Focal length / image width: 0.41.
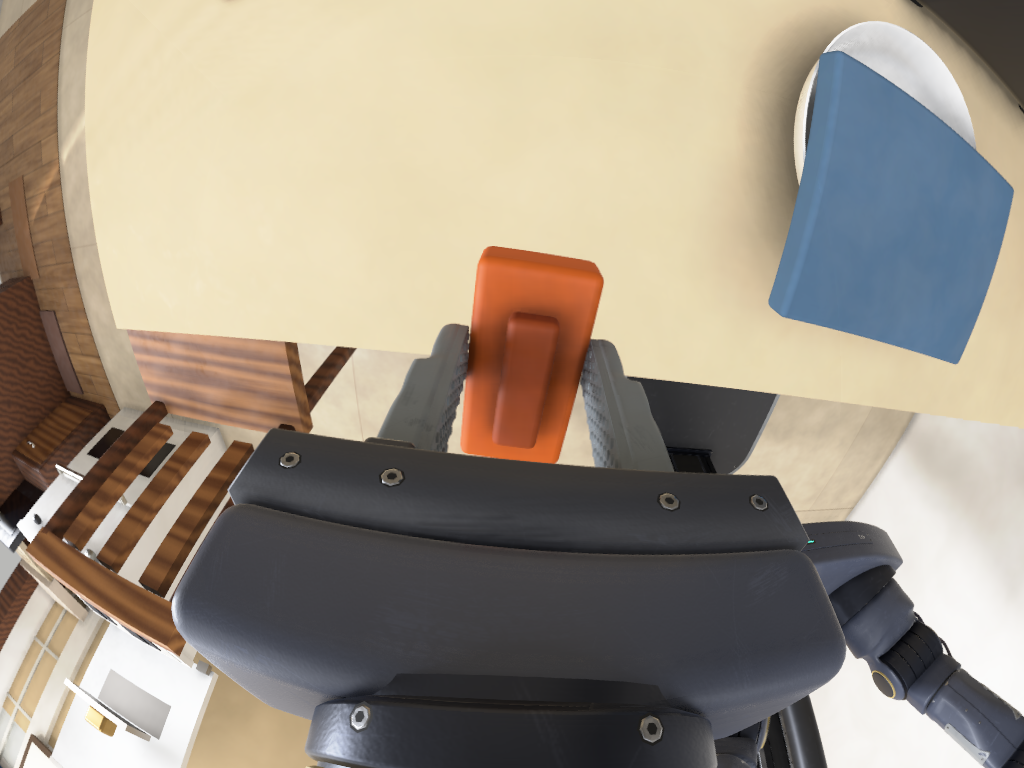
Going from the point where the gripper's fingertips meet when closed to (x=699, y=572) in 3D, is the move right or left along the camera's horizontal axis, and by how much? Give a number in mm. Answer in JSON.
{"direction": "right", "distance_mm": 24}

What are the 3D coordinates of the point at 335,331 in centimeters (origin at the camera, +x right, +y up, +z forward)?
(-15.9, 4.7, 35.2)

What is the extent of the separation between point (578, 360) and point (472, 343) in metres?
0.040

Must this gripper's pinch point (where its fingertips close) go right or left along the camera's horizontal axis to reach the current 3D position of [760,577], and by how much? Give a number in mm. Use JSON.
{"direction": "right", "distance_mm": 35}

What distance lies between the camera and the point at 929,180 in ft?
0.547

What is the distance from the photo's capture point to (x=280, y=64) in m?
0.225

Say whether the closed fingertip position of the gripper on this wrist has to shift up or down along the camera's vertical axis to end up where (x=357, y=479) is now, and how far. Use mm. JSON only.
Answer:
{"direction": "down", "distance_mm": 29}

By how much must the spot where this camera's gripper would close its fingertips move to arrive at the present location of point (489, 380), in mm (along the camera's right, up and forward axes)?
(-15, -10, -1)

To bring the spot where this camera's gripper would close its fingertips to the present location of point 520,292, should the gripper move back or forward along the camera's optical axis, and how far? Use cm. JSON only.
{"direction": "back", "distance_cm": 2.1}

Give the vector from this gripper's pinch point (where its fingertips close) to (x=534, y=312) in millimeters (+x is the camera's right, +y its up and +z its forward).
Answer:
(2, 13, -17)

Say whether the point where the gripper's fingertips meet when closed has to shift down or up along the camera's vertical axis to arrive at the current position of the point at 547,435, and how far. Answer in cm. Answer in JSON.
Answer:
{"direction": "down", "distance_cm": 3.4}

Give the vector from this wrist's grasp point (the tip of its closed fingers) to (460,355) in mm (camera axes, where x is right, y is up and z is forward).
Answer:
(-23, -2, -24)

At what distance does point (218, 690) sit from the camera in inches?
53.64

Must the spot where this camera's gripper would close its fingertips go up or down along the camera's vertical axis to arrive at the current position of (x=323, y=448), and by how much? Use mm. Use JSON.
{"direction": "down", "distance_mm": 24}

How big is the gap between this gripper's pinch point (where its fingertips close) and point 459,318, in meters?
0.190

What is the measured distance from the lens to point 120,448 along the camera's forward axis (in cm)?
65.2

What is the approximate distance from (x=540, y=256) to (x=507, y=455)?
0.283 ft

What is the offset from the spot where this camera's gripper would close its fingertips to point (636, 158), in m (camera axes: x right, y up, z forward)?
(0.085, 0.153, 0.102)

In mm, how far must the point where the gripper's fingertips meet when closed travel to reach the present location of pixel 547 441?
40

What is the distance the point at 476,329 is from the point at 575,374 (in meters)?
0.041
